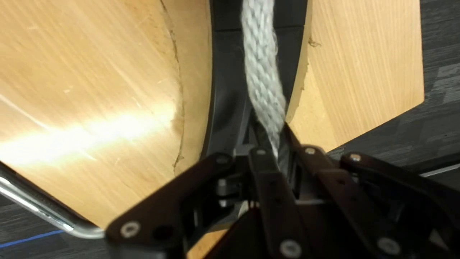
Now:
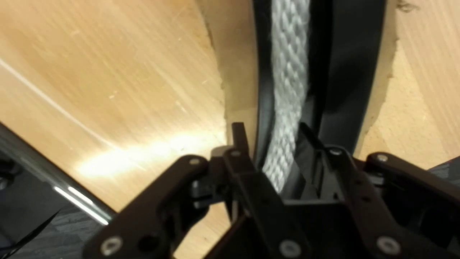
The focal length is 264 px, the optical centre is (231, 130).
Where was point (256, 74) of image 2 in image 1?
[210, 82]
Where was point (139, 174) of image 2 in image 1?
[89, 163]
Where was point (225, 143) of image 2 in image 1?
[174, 134]
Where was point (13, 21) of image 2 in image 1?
out of view
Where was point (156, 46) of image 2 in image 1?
[117, 48]
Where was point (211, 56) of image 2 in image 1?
[167, 60]
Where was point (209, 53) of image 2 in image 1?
[165, 58]
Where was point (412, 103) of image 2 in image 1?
[316, 106]
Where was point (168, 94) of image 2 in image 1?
[125, 90]
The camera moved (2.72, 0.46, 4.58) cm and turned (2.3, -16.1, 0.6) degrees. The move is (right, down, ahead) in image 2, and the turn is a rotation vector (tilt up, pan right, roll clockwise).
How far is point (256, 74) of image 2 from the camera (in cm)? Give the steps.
Match in image 1: (210, 82)
Lens distortion: small
Corrected for the turn = (210, 82) rotated by (-2.3, 16.1, -0.6) degrees = (284, 92)
Disparity in x = 284 - 256 = 28 px
Pixels from centre = 284 - 231 = 53 px
Depth = (focal length * move right - pixels from centre * move ahead) / disparity = (264 * 2.72 - 53 * 4.58) / 28 = (718.08 - 242.74) / 28 = 475.34 / 28 = 17.0 cm
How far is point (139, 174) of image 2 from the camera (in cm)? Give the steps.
Match in image 1: (89, 163)
Lens distortion: small
Corrected for the turn = (89, 163) rotated by (-2.3, 16.1, -0.6) degrees = (174, 171)
Disparity in x = 174 - 139 = 35 px
Pixels from centre = 174 - 231 = -57 px
Depth = (focal length * move right - pixels from centre * move ahead) / disparity = (264 * 2.72 - (-57) * 4.58) / 35 = (718.08 - (-261.06)) / 35 = 979.14 / 35 = 28.0 cm
